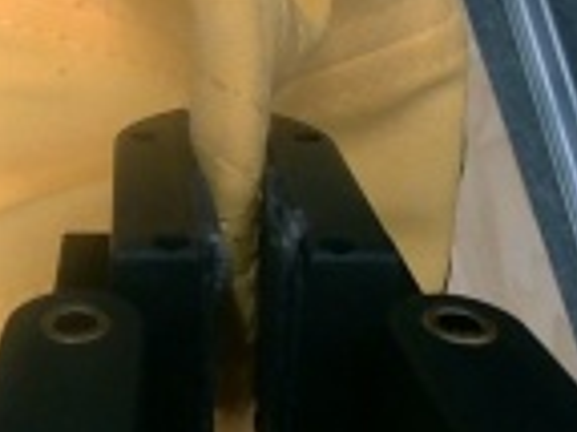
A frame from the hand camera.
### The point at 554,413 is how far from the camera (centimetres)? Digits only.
6.7

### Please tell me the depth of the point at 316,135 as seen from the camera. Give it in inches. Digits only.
4.3

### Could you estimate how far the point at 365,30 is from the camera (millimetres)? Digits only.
148

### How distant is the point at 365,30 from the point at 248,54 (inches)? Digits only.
2.3

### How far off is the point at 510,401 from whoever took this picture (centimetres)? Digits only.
6.8

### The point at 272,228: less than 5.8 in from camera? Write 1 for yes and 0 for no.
1

